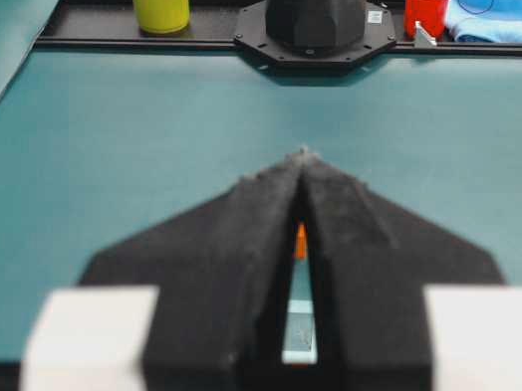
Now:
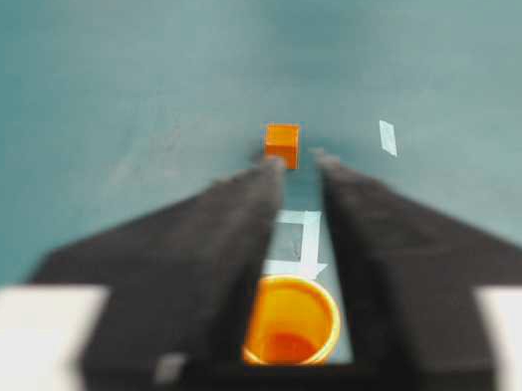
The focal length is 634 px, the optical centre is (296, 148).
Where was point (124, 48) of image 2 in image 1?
[138, 145]
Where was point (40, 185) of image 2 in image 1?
[57, 280]
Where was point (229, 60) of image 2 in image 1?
[238, 154]
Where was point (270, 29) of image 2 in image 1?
[277, 124]
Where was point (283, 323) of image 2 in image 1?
out of view
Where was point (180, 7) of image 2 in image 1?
[192, 106]
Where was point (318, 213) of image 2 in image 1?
hidden
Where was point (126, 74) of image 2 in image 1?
[140, 170]
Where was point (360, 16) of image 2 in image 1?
[362, 109]
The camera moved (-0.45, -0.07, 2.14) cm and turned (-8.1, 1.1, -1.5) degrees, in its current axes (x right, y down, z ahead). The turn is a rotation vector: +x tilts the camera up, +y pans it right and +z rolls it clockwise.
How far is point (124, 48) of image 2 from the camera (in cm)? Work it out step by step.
Same point in image 1: (138, 145)
Lens distortion: small
Without the rotation = (138, 145) rotated by (8.1, -1.1, 1.5) degrees = (124, 50)
Disparity in y = 50 - 48 = 2 px, too small to triangulate
Depth by eye ≈ 61.9 cm
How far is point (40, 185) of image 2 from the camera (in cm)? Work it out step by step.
Same point in image 1: (57, 280)
Lens distortion: small
Without the rotation = (57, 280) rotated by (8.1, -1.1, 1.5) degrees = (45, 183)
Disparity in x = 45 - 40 = 5 px, too small to triangulate
Depth by eye ≈ 47.4 cm
